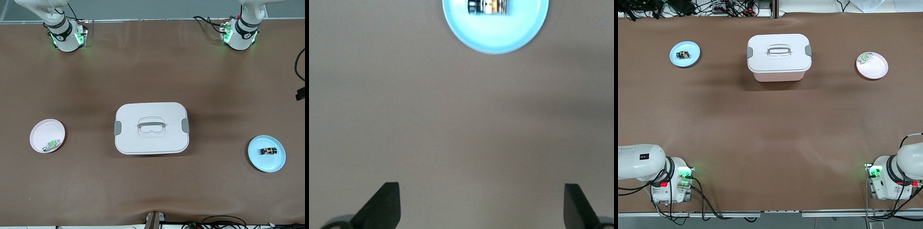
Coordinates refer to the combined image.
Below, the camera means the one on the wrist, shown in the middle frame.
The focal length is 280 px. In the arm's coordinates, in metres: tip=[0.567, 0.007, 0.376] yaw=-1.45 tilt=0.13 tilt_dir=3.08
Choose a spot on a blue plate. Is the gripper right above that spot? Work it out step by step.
Blue plate: pixel (519, 33)
Spot straight below the gripper: (499, 81)
Gap right in the image ≈ 0.038 m
Gap up in the image ≈ 0.090 m
Image right, in the arm's axes = (cos(yaw), sin(yaw)) = (cos(-1.45), sin(-1.45)) = (0.121, -0.993)
Image up, in the arm's axes = (-sin(yaw), cos(yaw)) = (0.993, 0.121)
Move = gap right × image right + gap up × image up = 0.038 × (0.121, -0.993) + 0.090 × (0.993, 0.121) = (0.094, -0.027) m
Goal = tip + move = (0.567, 0.007) + (0.094, -0.027) = (0.661, -0.020) m
Distance to move = √(0.094² + (-0.027)²) = 0.098 m
Lined up (within 0.02 m)? 0.098 ≥ 0.02, so no
